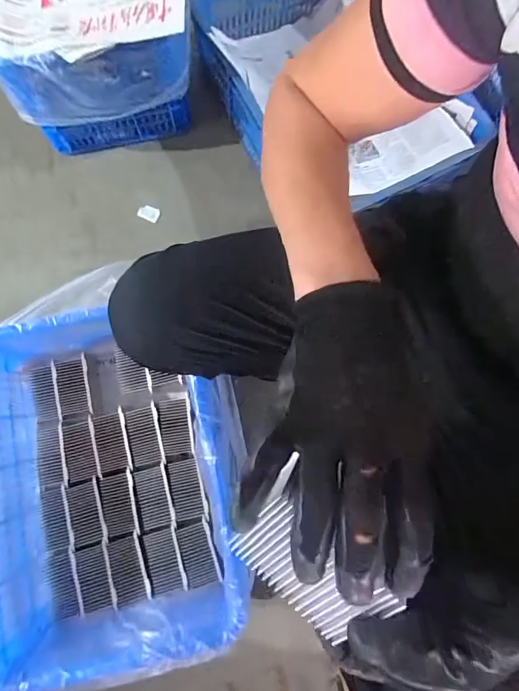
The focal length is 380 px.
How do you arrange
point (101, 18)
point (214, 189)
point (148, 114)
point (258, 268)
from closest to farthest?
1. point (258, 268)
2. point (101, 18)
3. point (148, 114)
4. point (214, 189)

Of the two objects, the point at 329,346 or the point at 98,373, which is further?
the point at 98,373

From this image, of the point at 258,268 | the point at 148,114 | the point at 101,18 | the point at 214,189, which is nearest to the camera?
the point at 258,268

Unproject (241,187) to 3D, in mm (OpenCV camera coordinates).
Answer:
(-45, -390, 910)

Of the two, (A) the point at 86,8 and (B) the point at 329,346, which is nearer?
(B) the point at 329,346

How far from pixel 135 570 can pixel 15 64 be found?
0.87 m

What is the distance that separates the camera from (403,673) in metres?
0.22

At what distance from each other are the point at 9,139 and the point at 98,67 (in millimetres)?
912

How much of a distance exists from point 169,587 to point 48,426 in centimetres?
33.3

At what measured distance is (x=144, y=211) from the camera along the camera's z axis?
2.829ft

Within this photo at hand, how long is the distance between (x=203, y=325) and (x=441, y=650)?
0.29 m

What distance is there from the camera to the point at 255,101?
76.5 centimetres

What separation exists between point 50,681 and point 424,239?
2.275 ft

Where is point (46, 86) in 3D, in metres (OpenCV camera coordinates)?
(-0.390, -0.477, 0.662)

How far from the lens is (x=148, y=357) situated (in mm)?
387

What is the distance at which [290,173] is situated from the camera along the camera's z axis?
30.0cm

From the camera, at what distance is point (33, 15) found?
0.66m

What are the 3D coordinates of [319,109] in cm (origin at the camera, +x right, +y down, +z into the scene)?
(4.8, -19.4, 30.5)

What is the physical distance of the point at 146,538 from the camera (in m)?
0.65

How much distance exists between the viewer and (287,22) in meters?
0.94

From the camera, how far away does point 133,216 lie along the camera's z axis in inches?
33.53

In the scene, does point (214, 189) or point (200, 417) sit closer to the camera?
point (200, 417)

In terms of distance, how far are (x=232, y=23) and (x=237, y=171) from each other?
1.193ft
